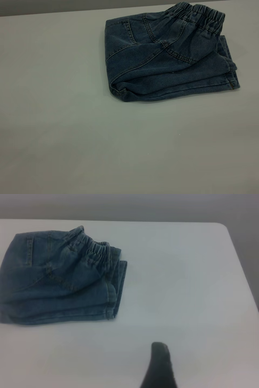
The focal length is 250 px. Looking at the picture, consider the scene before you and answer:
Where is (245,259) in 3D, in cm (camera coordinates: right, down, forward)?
(45.0, -12.6, 94.7)

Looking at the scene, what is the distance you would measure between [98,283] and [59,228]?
29.6 cm

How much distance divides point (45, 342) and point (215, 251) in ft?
1.589

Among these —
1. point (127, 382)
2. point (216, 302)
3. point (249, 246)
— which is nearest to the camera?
point (127, 382)

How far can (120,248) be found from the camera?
2.209 feet

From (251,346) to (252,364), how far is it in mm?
37

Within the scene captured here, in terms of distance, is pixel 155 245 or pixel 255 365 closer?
pixel 255 365

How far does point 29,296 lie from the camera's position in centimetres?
51.4

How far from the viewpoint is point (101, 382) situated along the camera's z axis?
437 millimetres

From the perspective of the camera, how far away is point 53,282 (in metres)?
0.519

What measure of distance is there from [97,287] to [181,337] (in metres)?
0.206

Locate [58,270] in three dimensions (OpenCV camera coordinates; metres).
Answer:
(-0.144, -0.047, 0.514)

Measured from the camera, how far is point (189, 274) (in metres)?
0.613

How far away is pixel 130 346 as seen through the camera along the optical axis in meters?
0.483

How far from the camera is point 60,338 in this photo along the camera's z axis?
1.594 ft

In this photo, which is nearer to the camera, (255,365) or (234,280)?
(255,365)

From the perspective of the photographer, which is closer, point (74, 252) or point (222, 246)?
point (74, 252)

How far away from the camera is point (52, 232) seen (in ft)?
2.001

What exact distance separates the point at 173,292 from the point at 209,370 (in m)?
0.191

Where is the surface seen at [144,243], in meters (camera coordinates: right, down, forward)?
(0.046, -0.139, 0.689)

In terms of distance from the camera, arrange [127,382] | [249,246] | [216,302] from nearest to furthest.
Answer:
[127,382] → [216,302] → [249,246]

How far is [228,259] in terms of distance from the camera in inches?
25.53

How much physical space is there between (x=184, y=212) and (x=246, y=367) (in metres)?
0.524
